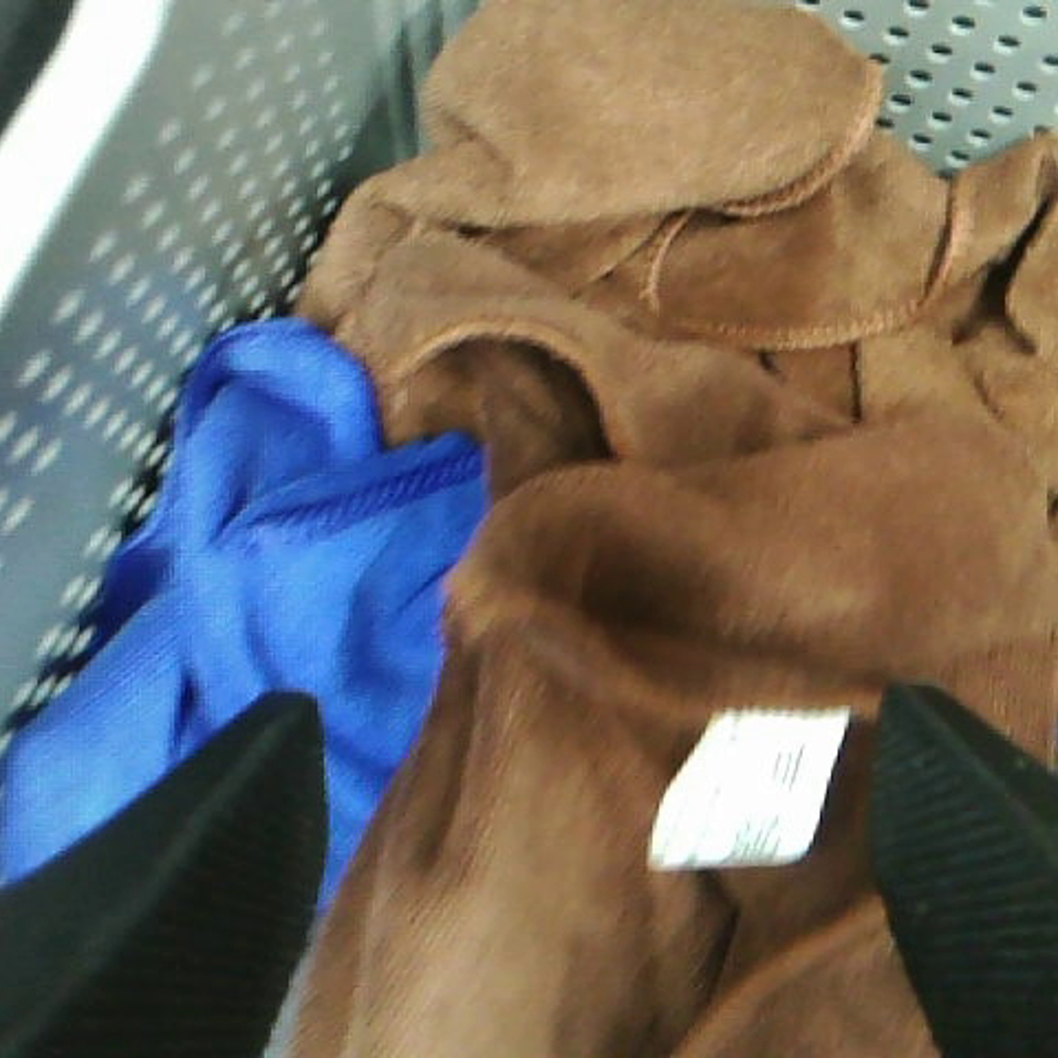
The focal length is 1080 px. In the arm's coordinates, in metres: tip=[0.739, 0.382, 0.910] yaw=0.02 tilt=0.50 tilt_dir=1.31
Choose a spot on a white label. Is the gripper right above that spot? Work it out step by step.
White label: pixel (743, 803)
Going straight down, the gripper lands at: (524, 708)
Gap right in the picture ≈ 0.035 m
Gap up in the picture ≈ -0.014 m
Picture right, in the arm's axes = (cos(yaw), sin(yaw)) = (cos(0.02), sin(0.02)) = (1.000, 0.020)
Picture up, in the arm's axes = (-sin(yaw), cos(yaw)) = (-0.020, 1.000)
Move = gap right × picture right + gap up × picture up = 0.035 × (1.000, 0.020) + (-0.014) × (-0.020, 1.000) = (0.035, -0.013) m
Target = tip + move = (0.739, 0.382) + (0.035, -0.013) = (0.774, 0.369) m
Length of the move = √(0.035² + (-0.013)²) = 0.037 m
Lined up (within 0.02 m)? 0.037 ≥ 0.02, so no
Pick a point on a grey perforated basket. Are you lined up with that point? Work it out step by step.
Grey perforated basket: pixel (155, 197)
Going straight down, the gripper lands at: (524, 708)
Gap right in the picture ≈ -0.062 m
Gap up in the picture ≈ 0.082 m
Picture right, in the arm's axes = (cos(yaw), sin(yaw)) = (cos(0.02), sin(0.02)) = (1.000, 0.020)
Picture up, in the arm's axes = (-sin(yaw), cos(yaw)) = (-0.020, 1.000)
Move = gap right × picture right + gap up × picture up = -0.062 × (1.000, 0.020) + 0.082 × (-0.020, 1.000) = (-0.064, 0.081) m
Target = tip + move = (0.739, 0.382) + (-0.064, 0.081) = (0.675, 0.463) m
Length of the move = √((-0.064)² + 0.081²) = 0.103 m
Lined up (within 0.02 m)? 0.103 ≥ 0.02, so no
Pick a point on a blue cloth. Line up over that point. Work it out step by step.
Blue cloth: pixel (294, 552)
Going straight down, the gripper lands at: (524, 708)
Gap right in the picture ≈ -0.041 m
Gap up in the picture ≈ 0.028 m
Picture right, in the arm's axes = (cos(yaw), sin(yaw)) = (cos(0.02), sin(0.02)) = (1.000, 0.020)
Picture up, in the arm's axes = (-sin(yaw), cos(yaw)) = (-0.020, 1.000)
Move = gap right × picture right + gap up × picture up = -0.041 × (1.000, 0.020) + 0.028 × (-0.020, 1.000) = (-0.042, 0.027) m
Target = tip + move = (0.739, 0.382) + (-0.042, 0.027) = (0.697, 0.409) m
Length of the move = √((-0.042)² + 0.027²) = 0.050 m
Already lined up (within 0.02 m)? 0.050 ≥ 0.02, so no
